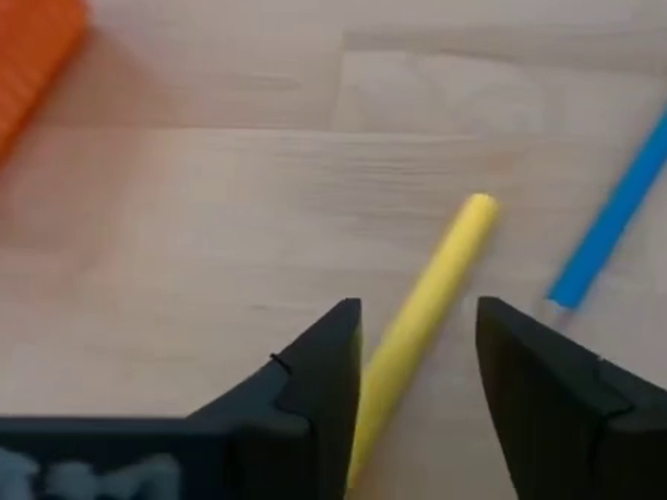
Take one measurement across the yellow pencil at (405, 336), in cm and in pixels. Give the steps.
Physical size ≈ 1.2 cm
Opposite edges: (387, 327), (426, 348)
Apparent size = √((426 - 387)² + (348 - 327)²) = 44 px
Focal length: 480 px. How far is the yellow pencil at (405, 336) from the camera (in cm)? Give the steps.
Depth = focal length × physical size / apparent size = 480 × 1.2 / 44 = 13.1 cm
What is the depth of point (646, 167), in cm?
14.3
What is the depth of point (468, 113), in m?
0.160
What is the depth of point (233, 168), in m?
0.158
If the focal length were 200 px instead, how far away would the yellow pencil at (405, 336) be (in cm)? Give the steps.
Depth = focal length × physical size / apparent size = 200 × 1.2 / 44 = 5.5 cm
